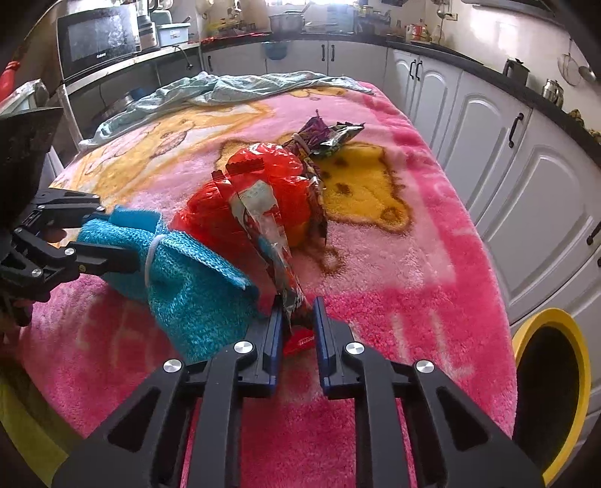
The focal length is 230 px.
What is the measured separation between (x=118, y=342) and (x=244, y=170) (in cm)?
15.4

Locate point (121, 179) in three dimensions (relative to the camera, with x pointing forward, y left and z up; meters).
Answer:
(0.246, 0.251, 0.096)

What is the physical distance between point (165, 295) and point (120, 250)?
43 mm

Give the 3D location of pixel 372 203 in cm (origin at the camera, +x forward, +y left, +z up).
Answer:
(19.5, -6.6, 3.9)

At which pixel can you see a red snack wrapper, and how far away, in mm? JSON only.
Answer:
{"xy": [271, 222], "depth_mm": 120}

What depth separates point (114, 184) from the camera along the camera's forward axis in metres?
0.24

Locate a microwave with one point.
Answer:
(98, 41)

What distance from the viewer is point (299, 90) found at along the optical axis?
0.44 m

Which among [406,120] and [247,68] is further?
[247,68]

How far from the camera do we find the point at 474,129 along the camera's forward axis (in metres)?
0.59

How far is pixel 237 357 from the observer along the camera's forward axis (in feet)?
0.23

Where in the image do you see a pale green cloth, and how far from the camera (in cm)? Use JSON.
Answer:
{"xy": [225, 90], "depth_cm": 38.8}

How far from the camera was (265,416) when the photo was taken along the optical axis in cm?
9.6

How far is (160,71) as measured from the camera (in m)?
1.07

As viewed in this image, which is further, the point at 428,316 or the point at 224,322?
the point at 428,316

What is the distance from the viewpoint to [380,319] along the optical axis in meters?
0.13

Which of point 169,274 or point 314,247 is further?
point 314,247

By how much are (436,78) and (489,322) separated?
3.827 feet

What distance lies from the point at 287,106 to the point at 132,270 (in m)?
0.37

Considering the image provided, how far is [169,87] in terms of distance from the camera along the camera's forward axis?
475 millimetres

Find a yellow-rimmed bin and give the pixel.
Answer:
[552, 390]
